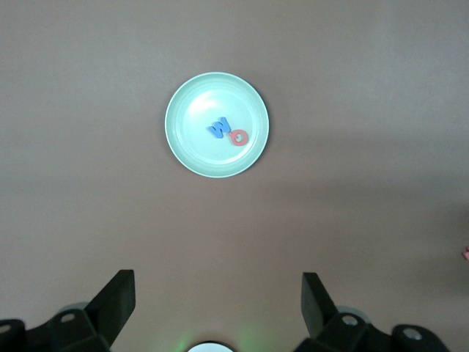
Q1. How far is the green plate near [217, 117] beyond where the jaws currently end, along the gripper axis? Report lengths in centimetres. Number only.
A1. 40.8

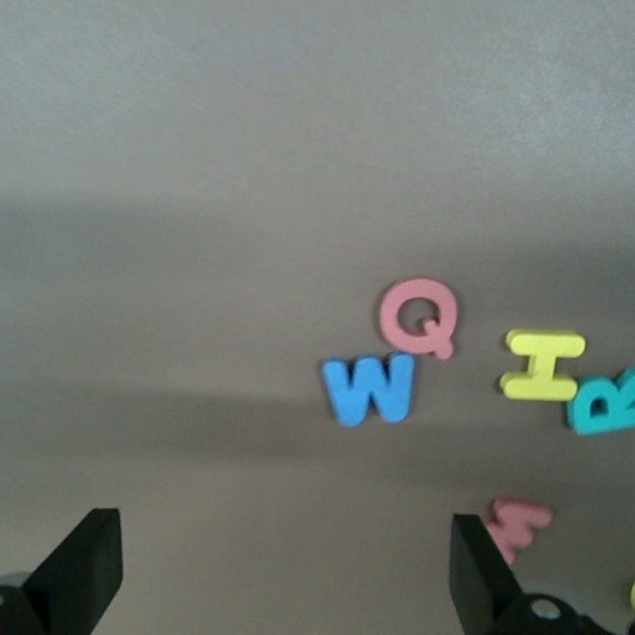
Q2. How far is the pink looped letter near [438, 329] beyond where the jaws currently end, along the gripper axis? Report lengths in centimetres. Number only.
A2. 7.9

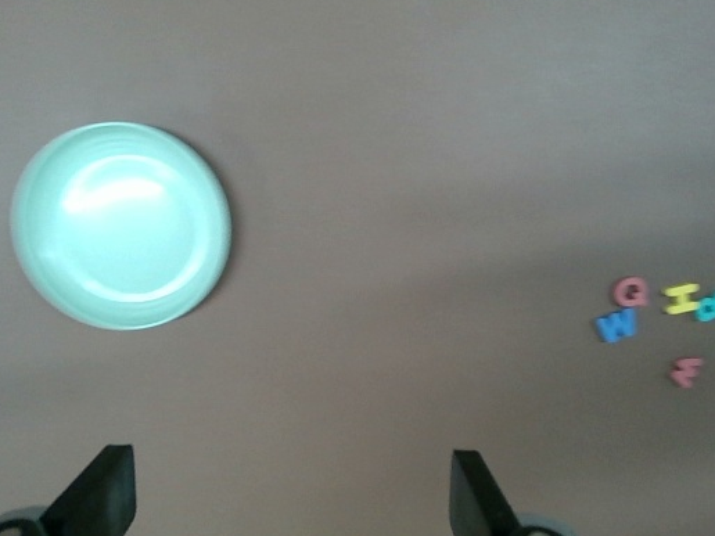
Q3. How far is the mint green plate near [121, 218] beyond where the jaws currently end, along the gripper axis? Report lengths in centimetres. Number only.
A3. 37.3

